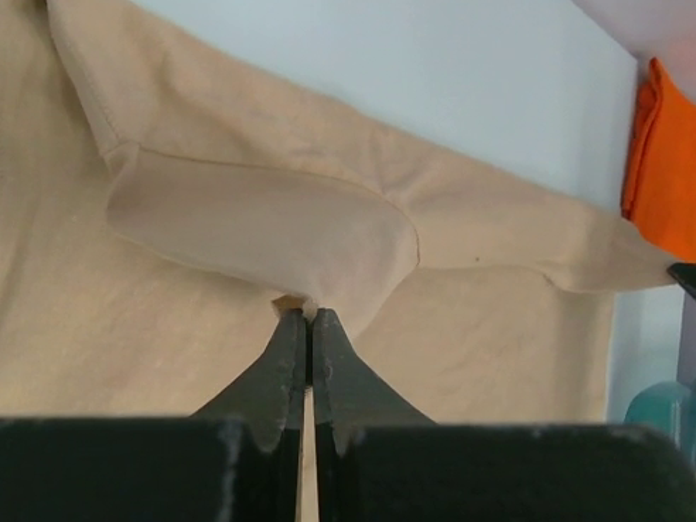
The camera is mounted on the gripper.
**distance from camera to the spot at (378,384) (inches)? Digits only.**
3.7

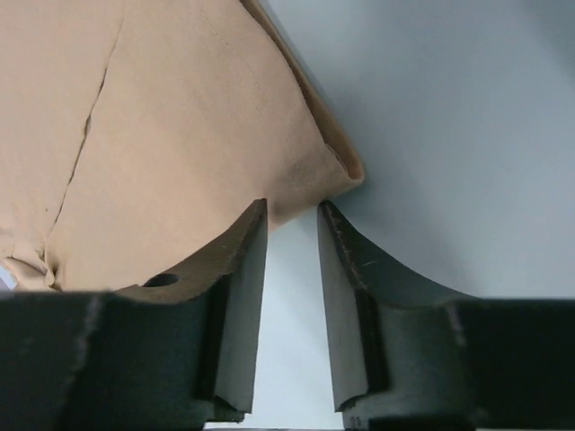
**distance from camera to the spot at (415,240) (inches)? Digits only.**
6.1

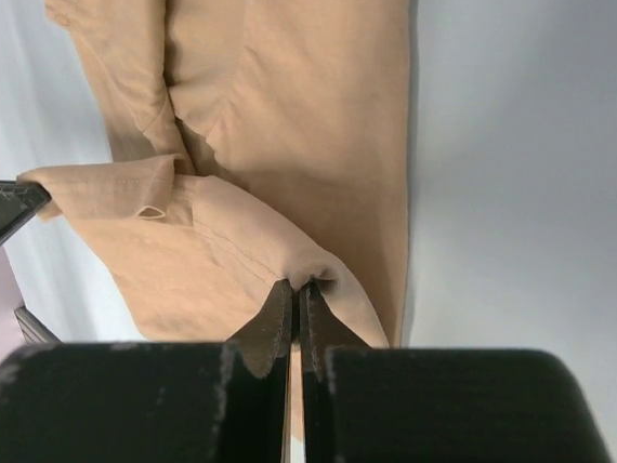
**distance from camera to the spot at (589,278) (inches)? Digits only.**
6.6

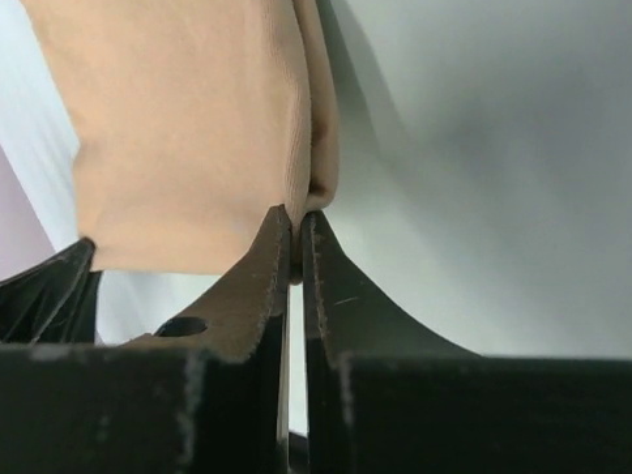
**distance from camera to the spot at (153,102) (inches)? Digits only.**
8.8

